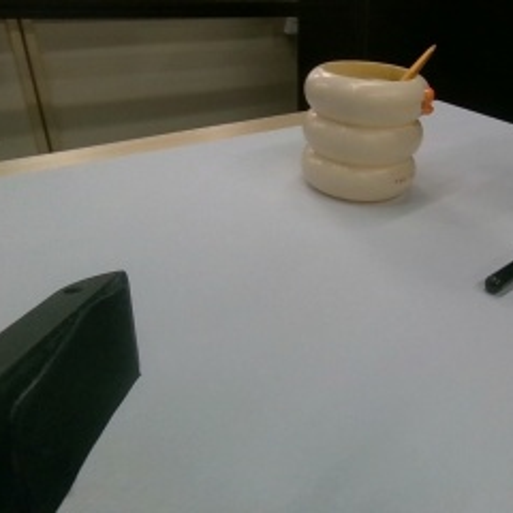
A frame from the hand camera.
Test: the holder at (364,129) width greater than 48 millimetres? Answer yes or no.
Yes

